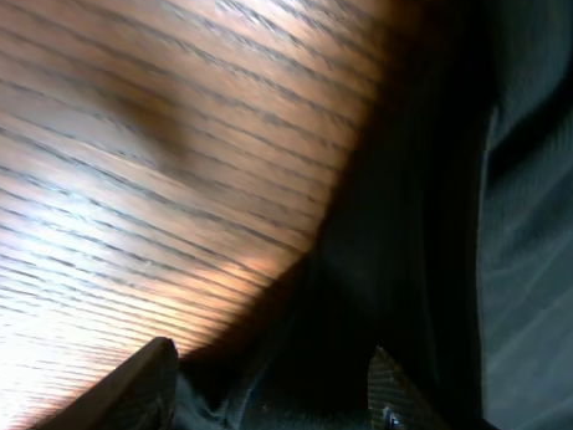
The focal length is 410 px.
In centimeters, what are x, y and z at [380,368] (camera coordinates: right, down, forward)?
(2.0, 3.3, 8.8)

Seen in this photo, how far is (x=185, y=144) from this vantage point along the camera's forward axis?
107mm

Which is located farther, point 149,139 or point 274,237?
point 274,237

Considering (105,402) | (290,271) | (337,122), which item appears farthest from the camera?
(290,271)

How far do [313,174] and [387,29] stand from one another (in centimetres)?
4.5

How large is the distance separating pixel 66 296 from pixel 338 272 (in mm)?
89

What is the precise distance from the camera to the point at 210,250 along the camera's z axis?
131mm

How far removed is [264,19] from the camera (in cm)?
9.4

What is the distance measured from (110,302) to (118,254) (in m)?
0.021

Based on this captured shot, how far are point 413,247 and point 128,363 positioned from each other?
93 mm

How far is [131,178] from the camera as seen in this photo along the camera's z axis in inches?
4.26

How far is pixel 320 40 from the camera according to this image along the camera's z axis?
0.332ft

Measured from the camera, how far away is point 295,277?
151mm

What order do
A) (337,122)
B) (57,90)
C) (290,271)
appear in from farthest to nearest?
(290,271) → (337,122) → (57,90)

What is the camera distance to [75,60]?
0.088 meters

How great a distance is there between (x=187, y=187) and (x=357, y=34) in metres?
0.061

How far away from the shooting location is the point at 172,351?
0.313 ft

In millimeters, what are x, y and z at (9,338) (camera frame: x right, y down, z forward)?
(-91, 40, 129)

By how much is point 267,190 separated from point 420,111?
0.051 meters

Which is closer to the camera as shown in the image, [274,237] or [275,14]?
[275,14]

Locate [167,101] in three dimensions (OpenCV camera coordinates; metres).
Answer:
(-0.030, -0.028, 0.099)

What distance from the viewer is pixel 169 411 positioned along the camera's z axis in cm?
9.3

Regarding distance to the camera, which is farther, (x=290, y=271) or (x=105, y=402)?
(x=290, y=271)
